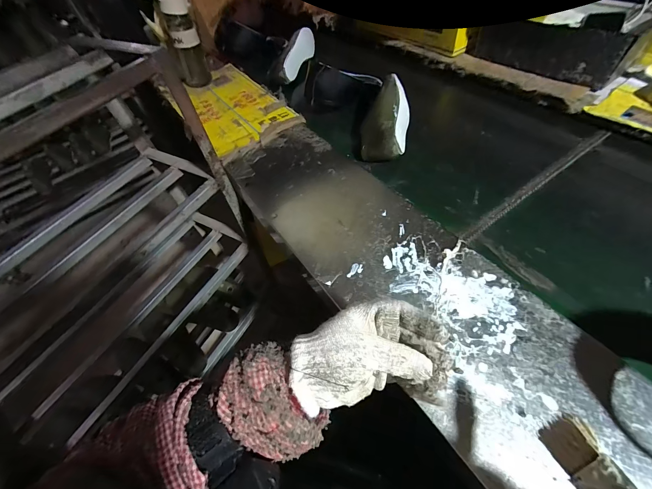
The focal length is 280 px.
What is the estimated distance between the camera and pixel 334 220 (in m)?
0.486

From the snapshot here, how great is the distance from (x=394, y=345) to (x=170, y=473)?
0.667 ft

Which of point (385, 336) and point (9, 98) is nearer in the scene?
point (385, 336)

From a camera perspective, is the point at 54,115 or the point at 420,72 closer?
the point at 54,115

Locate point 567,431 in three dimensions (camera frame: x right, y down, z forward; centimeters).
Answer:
(19.1, 14.8, 22.4)

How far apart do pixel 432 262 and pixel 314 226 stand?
0.196 metres

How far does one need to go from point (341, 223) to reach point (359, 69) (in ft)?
2.860

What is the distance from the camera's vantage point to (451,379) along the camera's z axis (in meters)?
0.326

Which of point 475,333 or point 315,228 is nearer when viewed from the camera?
point 475,333

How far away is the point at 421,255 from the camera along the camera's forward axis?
431 mm

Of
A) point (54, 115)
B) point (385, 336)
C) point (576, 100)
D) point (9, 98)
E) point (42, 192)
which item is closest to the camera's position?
point (385, 336)

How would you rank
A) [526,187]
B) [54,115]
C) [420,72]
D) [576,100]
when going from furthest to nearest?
[420,72], [576,100], [526,187], [54,115]

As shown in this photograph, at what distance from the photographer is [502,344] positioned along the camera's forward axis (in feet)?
1.129

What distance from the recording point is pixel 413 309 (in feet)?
0.851

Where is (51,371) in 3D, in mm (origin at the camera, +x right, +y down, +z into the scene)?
(-583, 271, 602)

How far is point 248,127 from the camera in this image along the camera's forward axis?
0.672 m

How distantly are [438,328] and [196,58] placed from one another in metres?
0.948

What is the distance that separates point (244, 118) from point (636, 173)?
810 millimetres

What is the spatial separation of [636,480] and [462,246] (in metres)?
0.288

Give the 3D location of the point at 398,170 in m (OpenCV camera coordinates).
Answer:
(0.150, -0.153, 0.582)

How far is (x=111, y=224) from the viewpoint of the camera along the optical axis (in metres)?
0.525

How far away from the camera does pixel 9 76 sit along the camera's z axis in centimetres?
42.1

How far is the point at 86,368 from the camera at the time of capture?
22.57 inches
